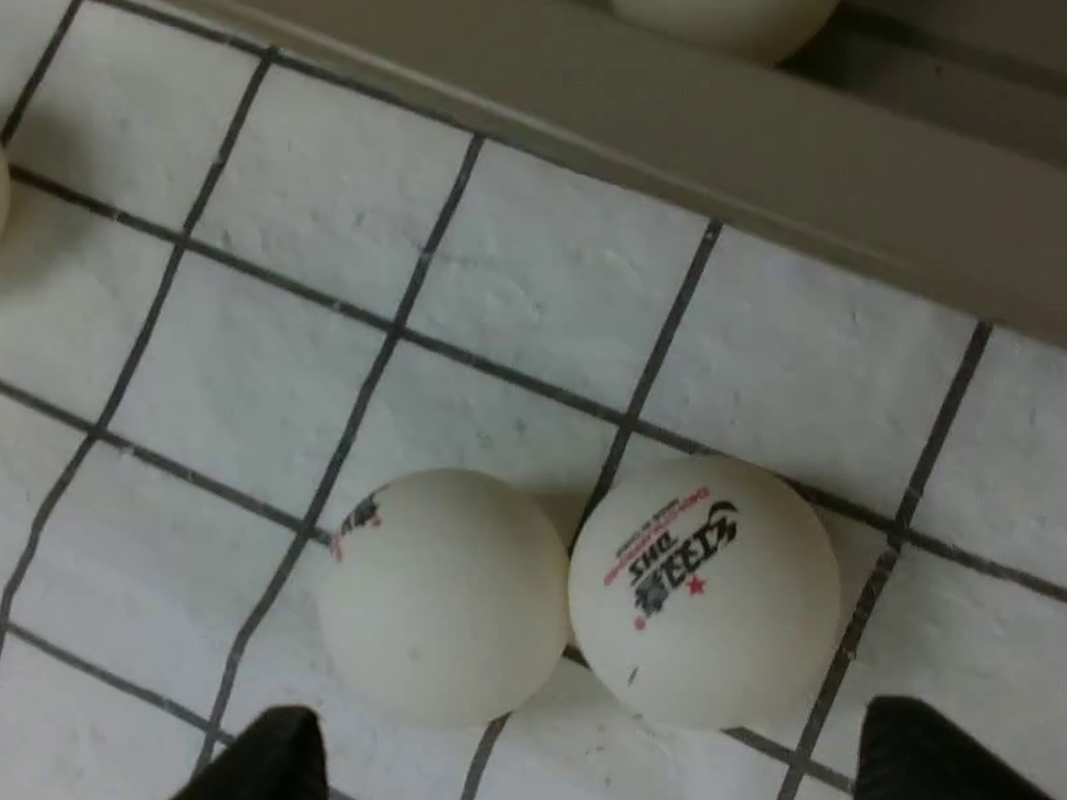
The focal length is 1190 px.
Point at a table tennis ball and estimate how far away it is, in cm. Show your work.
Position in the image: (705, 563)
Edge pixels: (569, 593), (839, 593)
Size in pixels = 839 - 569 = 270 px
True size ≈ 3.9 cm
Depth = focal length × true size / size in pixels = 1190 × 3.9 / 270 = 17.2 cm
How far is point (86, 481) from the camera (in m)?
0.23
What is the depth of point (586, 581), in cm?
17.4
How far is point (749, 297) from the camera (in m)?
0.21
